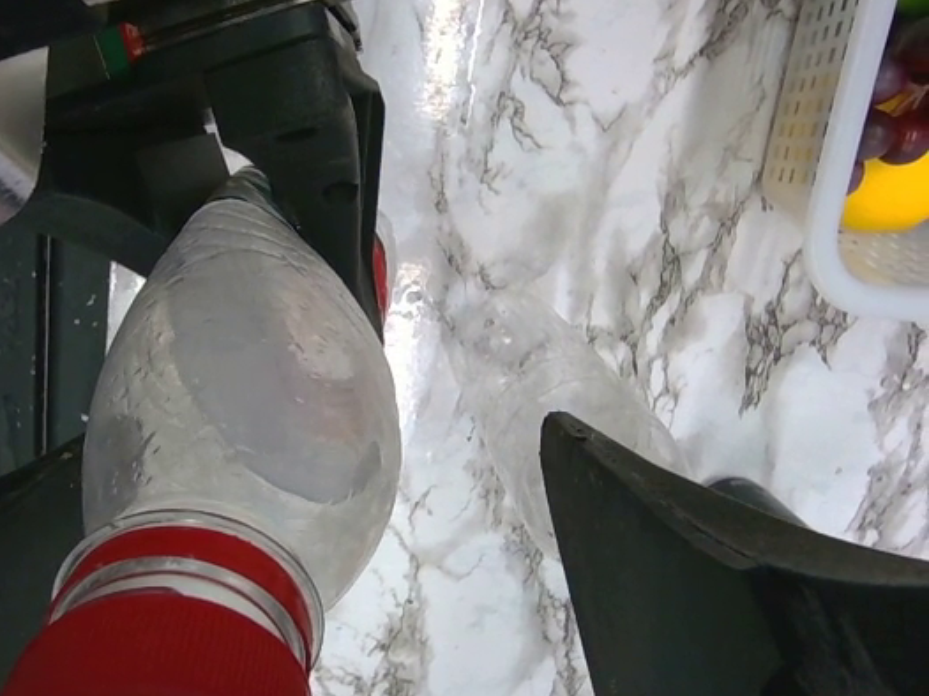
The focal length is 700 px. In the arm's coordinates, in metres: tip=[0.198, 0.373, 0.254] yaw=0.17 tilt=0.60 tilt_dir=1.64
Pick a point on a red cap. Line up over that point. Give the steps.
Red cap: pixel (138, 672)
Spot straight below the gripper: (340, 427)
Error right in the image ≈ -0.021 m
Error up in the image ≈ 0.013 m (as if seen from straight overhead; perspective puts the point's pixel below the landing spot)
Image right, in the arm's axes = (cos(yaw), sin(yaw)) = (cos(0.17), sin(0.17)) = (0.986, 0.169)
Image up, in the arm's axes = (-sin(yaw), cos(yaw)) = (-0.169, 0.986)
Move = error right × image right + error up × image up = -0.021 × (0.986, 0.169) + 0.013 × (-0.169, 0.986) = (-0.023, 0.009) m
Goal = tip + move = (0.198, 0.373) + (-0.023, 0.009) = (0.175, 0.382) m
Distance to move = √((-0.023)² + 0.009²) = 0.025 m
Lined up before the move (within 0.02 m)? 0.025 ≥ 0.02, so no
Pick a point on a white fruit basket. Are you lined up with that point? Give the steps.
White fruit basket: pixel (871, 274)
Spot straight below the gripper: (340, 427)
Error right in the image ≈ 0.236 m
Error up in the image ≈ 0.001 m
Image right, in the arm's axes = (cos(yaw), sin(yaw)) = (cos(0.17), sin(0.17)) = (0.986, 0.169)
Image up, in the arm's axes = (-sin(yaw), cos(yaw)) = (-0.169, 0.986)
Move = error right × image right + error up × image up = 0.236 × (0.986, 0.169) + 0.001 × (-0.169, 0.986) = (0.233, 0.041) m
Goal = tip + move = (0.198, 0.373) + (0.233, 0.041) = (0.431, 0.414) m
Distance to move = √(0.233² + 0.041²) = 0.237 m
Lined up (within 0.02 m)? 0.237 ≥ 0.02, so no
